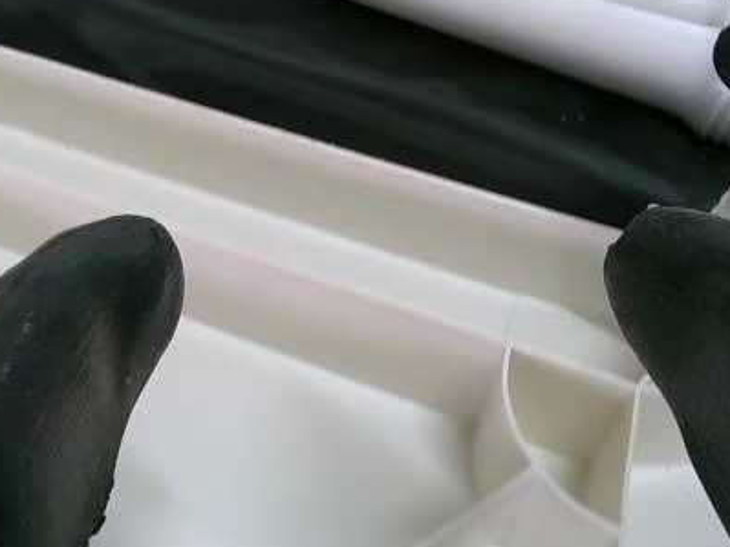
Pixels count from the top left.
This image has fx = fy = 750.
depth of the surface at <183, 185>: 10.0 inches.
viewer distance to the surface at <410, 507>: 7.5 inches.
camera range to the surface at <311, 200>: 9.5 inches.
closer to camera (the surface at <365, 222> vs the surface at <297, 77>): The surface at <365, 222>.
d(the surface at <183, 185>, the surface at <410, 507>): 5.2 inches.
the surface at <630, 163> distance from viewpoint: 12.0 inches.
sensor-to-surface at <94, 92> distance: 9.5 inches.
